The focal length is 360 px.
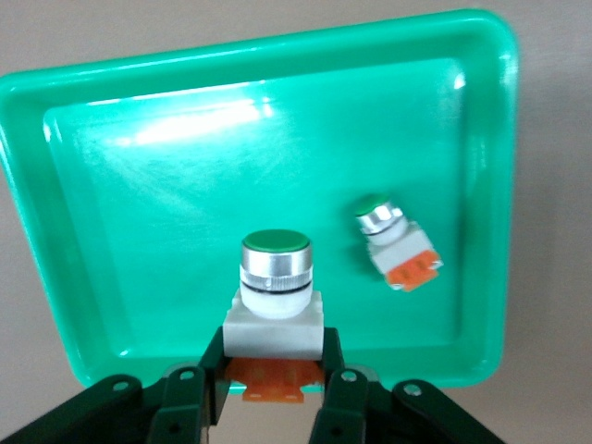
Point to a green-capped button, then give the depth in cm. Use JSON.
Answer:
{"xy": [275, 294], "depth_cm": 12.7}

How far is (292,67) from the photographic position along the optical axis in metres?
0.23

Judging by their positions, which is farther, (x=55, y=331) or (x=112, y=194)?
(x=55, y=331)

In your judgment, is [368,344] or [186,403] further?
[368,344]

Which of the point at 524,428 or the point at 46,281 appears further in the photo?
the point at 524,428

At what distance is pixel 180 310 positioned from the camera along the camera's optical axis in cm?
29.4

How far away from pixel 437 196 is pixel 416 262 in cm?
5.2

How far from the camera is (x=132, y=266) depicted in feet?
0.94

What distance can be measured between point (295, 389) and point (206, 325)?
0.605 ft

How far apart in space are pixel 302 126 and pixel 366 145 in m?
0.05

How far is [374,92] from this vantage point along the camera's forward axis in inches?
9.27

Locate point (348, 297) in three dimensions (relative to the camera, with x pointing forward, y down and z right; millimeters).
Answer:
(280, 56, 38)

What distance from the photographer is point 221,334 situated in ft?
0.48

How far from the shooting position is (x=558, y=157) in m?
0.24

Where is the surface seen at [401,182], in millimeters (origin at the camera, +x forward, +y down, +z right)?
(251, -30, 72)

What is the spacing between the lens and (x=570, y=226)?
25.1 cm

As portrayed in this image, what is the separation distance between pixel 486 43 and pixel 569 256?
6.45 inches

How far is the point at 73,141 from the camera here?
0.26 m
